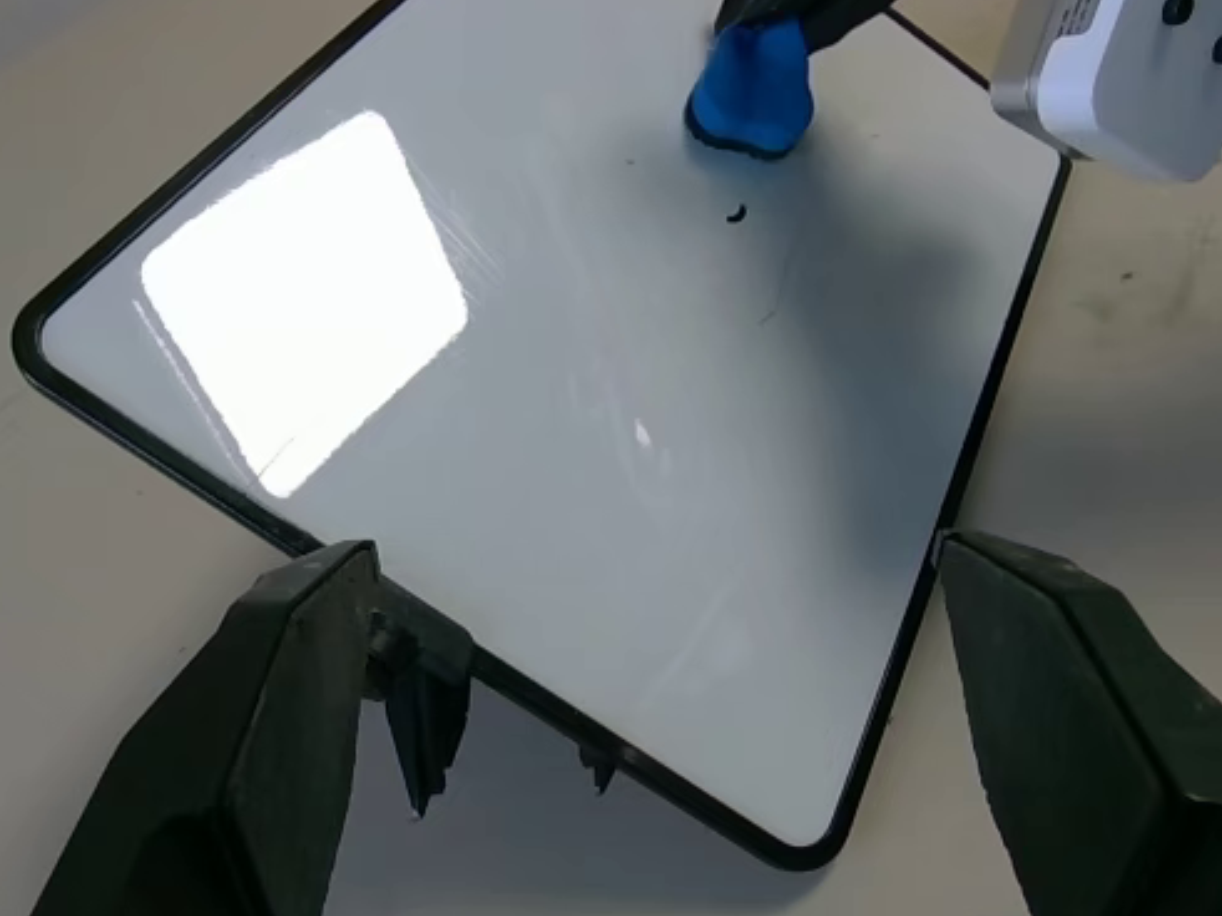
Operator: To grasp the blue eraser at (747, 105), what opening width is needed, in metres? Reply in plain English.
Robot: Width-wise, the blue eraser at (747, 105) comes in at 0.035 metres.
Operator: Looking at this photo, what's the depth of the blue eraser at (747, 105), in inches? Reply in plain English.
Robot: The blue eraser at (747, 105) has a depth from the camera of 11.2 inches.
